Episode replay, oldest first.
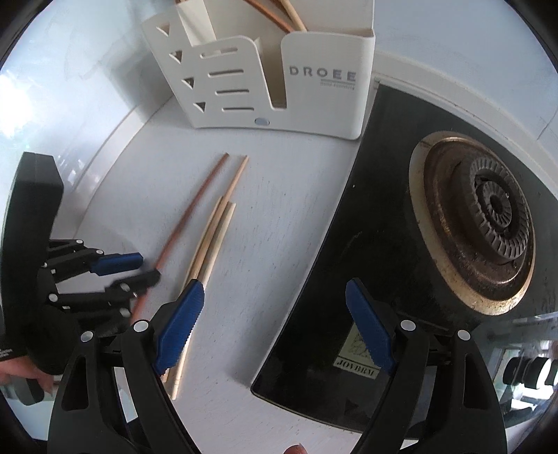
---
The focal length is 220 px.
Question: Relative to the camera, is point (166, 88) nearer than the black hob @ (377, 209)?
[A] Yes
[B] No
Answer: B

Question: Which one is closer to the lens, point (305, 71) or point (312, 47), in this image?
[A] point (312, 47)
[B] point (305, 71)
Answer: A

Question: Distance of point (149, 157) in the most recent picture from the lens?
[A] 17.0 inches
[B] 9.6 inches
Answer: B

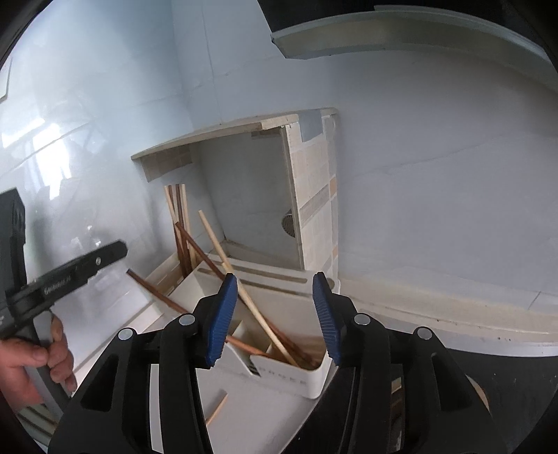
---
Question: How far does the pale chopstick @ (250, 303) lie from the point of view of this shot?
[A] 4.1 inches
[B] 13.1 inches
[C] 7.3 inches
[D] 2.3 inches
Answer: C

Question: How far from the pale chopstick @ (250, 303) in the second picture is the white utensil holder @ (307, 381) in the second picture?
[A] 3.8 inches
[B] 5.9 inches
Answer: A

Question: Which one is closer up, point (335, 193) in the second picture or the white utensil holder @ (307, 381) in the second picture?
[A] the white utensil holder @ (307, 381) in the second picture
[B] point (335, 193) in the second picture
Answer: A

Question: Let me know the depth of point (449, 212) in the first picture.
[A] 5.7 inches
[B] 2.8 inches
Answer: A

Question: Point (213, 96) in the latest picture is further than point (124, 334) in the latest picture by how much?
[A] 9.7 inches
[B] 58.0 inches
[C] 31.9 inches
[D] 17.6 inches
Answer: A

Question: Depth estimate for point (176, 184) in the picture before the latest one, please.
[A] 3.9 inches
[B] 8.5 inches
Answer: B

